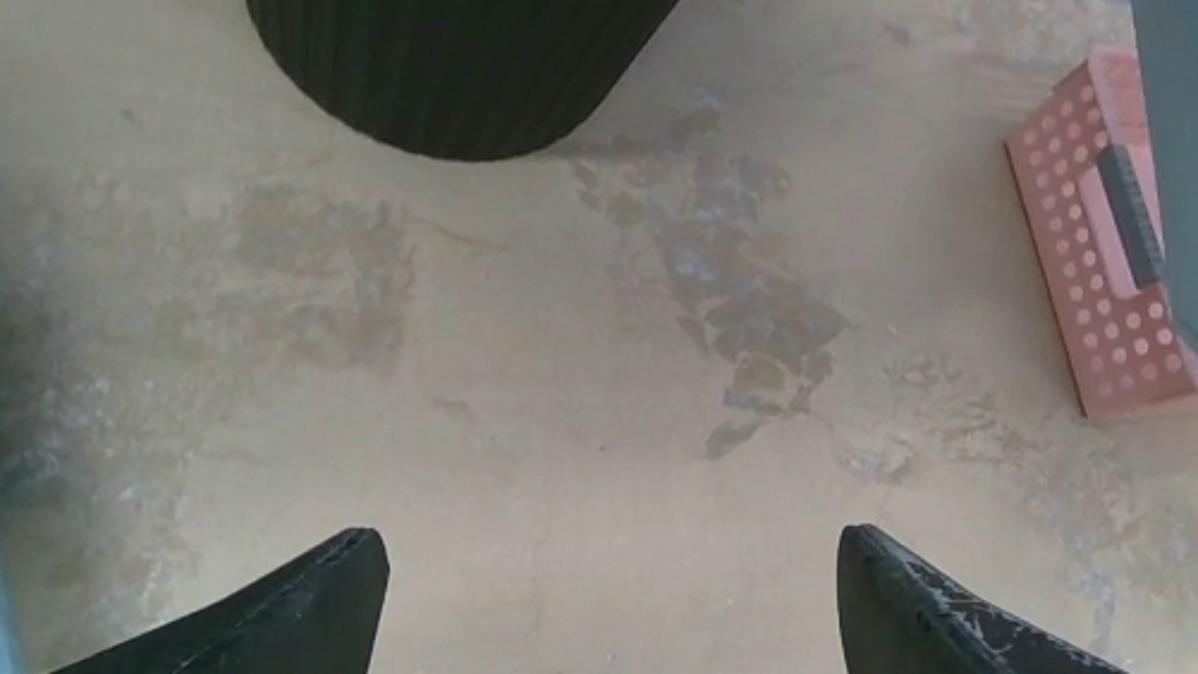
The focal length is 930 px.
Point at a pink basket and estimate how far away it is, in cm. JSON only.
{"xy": [1134, 369], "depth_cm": 51.0}
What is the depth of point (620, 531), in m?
0.413
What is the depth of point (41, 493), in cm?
33.0
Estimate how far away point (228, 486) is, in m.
0.355
